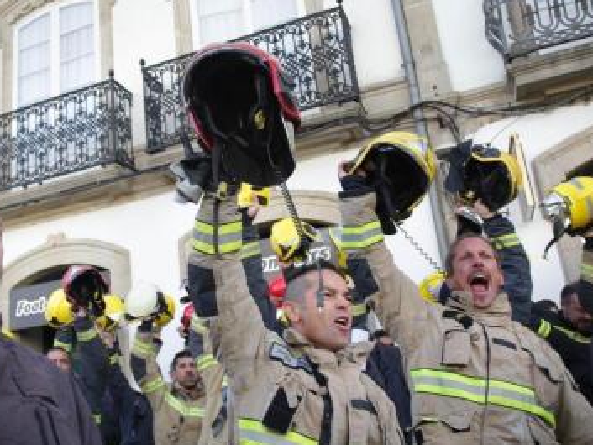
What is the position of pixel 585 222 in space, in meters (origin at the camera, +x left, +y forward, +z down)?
(-1.82, 4.06, 0.00)

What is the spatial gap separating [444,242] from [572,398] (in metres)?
4.25

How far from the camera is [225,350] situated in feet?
8.19

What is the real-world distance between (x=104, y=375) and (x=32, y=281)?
17.8ft

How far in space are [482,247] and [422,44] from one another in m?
5.30

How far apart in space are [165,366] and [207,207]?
18.8ft

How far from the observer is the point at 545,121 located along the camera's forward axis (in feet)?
24.5

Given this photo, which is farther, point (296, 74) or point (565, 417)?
point (296, 74)

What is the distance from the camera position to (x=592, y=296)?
4.32m

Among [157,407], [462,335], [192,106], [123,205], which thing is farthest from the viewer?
[123,205]

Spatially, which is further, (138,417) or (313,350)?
(138,417)

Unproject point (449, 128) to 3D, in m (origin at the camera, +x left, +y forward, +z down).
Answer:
(-1.83, 7.66, -1.13)

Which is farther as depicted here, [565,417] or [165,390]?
[165,390]

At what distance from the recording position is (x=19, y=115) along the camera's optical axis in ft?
31.5

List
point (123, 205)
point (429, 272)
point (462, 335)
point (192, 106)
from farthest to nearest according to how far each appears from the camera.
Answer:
point (123, 205), point (429, 272), point (462, 335), point (192, 106)

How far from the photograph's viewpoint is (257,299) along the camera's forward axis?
3149mm

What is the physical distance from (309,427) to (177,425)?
2259 millimetres

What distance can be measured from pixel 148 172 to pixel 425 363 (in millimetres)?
6326

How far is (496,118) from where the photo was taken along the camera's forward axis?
24.8ft

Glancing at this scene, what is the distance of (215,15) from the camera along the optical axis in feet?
30.8

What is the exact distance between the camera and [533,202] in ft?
23.2

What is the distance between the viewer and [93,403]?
4.58m

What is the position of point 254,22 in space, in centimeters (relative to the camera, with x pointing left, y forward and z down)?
(63, 911, -293)
